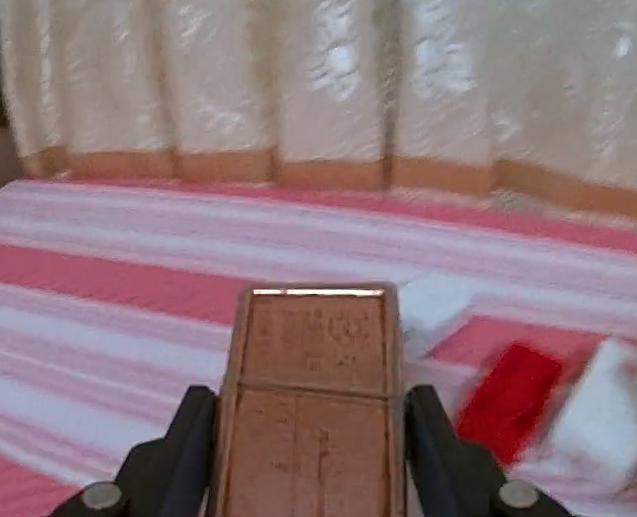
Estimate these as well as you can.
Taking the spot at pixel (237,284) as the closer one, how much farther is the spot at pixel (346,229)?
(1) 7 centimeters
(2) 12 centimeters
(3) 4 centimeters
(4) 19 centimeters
(1)
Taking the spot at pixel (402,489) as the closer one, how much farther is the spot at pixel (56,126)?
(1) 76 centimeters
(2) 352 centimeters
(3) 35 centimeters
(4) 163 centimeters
(3)
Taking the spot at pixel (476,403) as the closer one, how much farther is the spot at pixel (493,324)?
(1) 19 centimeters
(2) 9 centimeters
(2)
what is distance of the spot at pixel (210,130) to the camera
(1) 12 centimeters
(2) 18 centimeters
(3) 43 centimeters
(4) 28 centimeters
(3)
